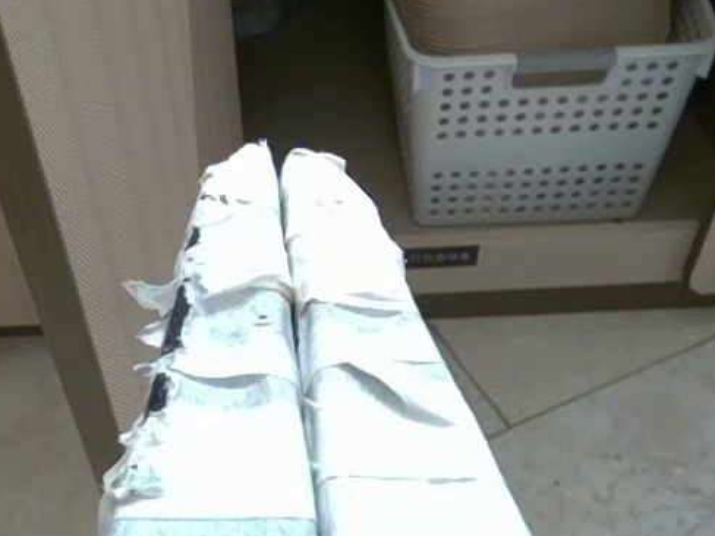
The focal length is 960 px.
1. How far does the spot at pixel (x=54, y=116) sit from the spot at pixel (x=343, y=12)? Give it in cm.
In the real scene, the spot at pixel (x=343, y=12) and the spot at pixel (x=54, y=116) are separated by 94.9 centimeters, point to point.
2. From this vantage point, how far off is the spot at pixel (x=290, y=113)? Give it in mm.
The spot at pixel (x=290, y=113) is at a depth of 1042 millimeters.
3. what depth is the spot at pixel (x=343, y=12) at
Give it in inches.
Measured from the camera, the spot at pixel (x=343, y=12) is 45.4 inches away.
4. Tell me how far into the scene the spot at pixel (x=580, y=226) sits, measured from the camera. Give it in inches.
The depth of the spot at pixel (x=580, y=226) is 34.7 inches.
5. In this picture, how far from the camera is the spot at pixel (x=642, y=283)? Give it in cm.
The spot at pixel (x=642, y=283) sits 94.4 centimeters from the camera.
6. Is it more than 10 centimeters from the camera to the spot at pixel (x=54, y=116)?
Yes.
